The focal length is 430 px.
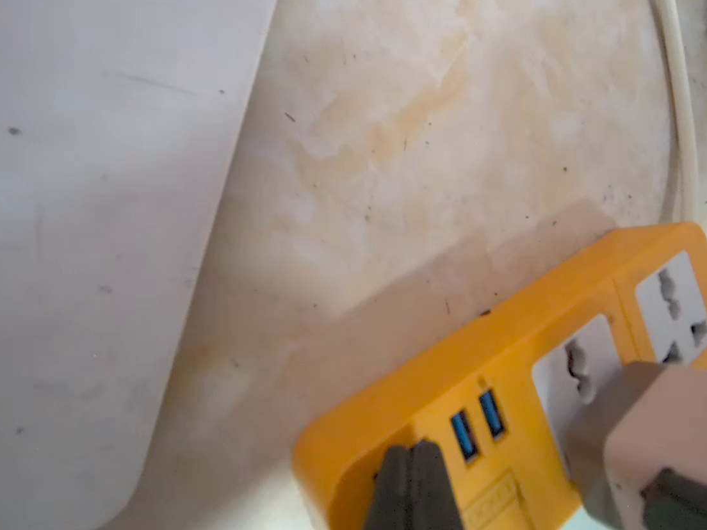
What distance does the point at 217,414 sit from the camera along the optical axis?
0.387 feet

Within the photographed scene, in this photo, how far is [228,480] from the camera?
0.118 metres

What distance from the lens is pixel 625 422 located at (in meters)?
0.105

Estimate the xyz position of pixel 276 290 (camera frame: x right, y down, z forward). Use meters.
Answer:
(-0.020, 0.006, 0.124)

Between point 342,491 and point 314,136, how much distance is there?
8.7cm

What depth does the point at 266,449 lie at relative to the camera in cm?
12.2

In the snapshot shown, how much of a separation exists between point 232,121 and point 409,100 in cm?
6.2

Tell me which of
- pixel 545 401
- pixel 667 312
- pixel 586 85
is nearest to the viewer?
pixel 545 401

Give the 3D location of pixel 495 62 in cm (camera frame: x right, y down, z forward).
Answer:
(5.5, -7.3, 15.4)

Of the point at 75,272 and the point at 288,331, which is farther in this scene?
the point at 288,331

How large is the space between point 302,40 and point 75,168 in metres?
0.069

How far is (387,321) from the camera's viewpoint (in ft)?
0.443

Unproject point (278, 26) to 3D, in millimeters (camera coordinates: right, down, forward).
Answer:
(-22, -66, 125)

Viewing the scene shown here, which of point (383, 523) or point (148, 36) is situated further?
point (148, 36)

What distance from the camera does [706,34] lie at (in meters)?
0.208

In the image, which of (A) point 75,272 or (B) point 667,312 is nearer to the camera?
(A) point 75,272

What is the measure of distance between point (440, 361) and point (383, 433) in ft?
0.101

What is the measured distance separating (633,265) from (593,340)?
0.030 metres

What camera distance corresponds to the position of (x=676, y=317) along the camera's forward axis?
5.53 inches

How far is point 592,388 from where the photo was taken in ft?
0.407

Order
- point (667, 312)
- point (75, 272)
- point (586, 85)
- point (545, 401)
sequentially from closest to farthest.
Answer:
point (75, 272) → point (545, 401) → point (667, 312) → point (586, 85)

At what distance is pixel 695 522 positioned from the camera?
8.1cm

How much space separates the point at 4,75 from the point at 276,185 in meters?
0.059
